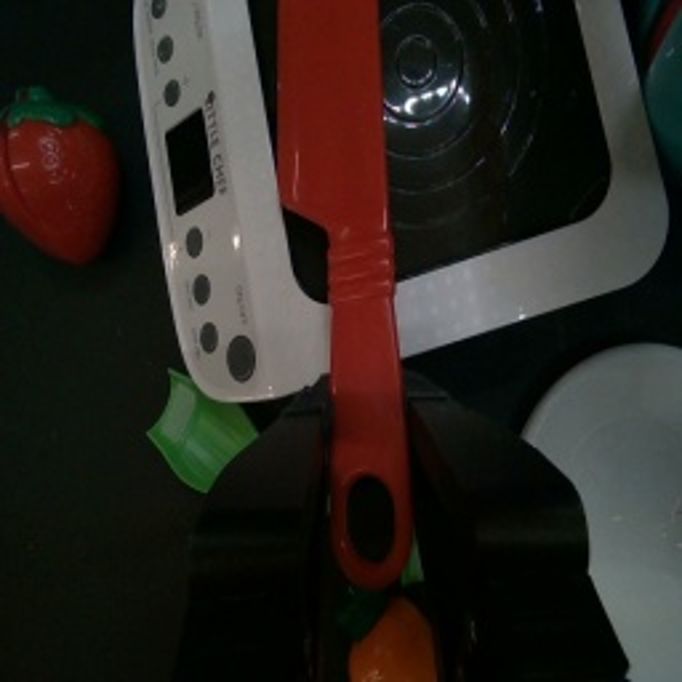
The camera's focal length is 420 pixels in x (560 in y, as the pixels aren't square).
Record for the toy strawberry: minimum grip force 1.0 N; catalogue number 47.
[request] Estimate how far from the lens pixel [563, 51] is.
[reply] about 148 mm
[request] What depth does the camera see pixel [664, 406] at?
[reply] about 156 mm
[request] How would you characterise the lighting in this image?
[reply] The image is dimly lit, with some bright reflections on the glossy surfaces.
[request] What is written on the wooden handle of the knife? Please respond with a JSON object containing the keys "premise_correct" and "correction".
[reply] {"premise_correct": false, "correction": "The handle is not wooden; it appears to be smooth red plastic with an opening near its end, and no writing is visible on it."}
[request] which of the red knife near [342, 214] and the strawberry near [59, 166] does the camera see from farther away
[reply] the strawberry
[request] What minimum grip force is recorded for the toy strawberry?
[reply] The recorded minimum grip force for the toy strawberry is 1.0 N.
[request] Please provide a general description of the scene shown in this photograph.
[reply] Several items that appear to be toy kitchen pieces are arranged on a dark surface and viewed from above. A black gripper extends from the bottom edge, with a long utensil between its jaws. Other items include a device with a control panel, a toy fruit, a curved translucent piece and a pale round object.
[request] which is deeper pixel [43, 368] or the white kitchen scale near [400, 201]
[reply] pixel [43, 368]
